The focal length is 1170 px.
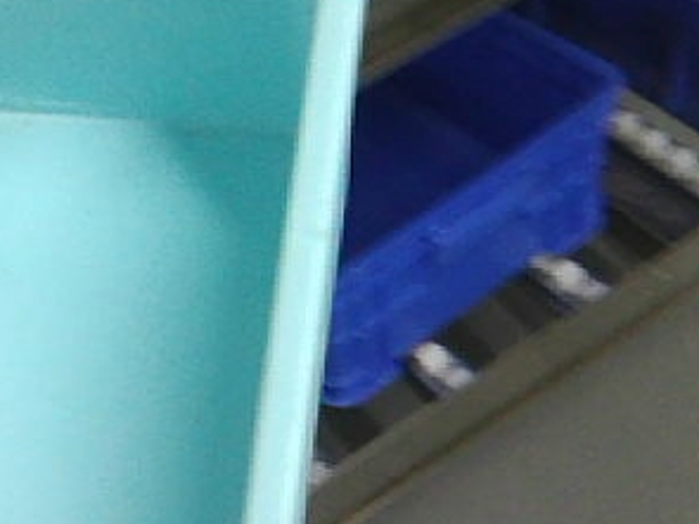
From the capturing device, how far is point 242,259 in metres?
0.230

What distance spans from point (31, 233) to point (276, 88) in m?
0.058

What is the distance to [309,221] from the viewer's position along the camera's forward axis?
132mm

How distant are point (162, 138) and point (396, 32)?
1.199ft

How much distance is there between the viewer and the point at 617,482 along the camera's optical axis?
1303 mm

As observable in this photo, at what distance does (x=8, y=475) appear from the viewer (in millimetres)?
207

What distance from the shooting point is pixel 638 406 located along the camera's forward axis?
1357mm

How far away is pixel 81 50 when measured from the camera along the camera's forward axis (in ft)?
0.778

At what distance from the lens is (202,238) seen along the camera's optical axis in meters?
0.232

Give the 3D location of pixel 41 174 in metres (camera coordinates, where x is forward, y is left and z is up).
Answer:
(0.235, 0.062, 0.018)

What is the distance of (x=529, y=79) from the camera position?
105.5 centimetres

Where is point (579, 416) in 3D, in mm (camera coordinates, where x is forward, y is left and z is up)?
(1352, -255, -174)

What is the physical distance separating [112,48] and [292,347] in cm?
12.7

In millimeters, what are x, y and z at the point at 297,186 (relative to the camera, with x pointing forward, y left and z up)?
(134, 6, 9)

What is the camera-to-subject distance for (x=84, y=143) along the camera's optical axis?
9.49 inches

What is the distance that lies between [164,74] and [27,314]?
5.8cm

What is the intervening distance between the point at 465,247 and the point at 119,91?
765mm
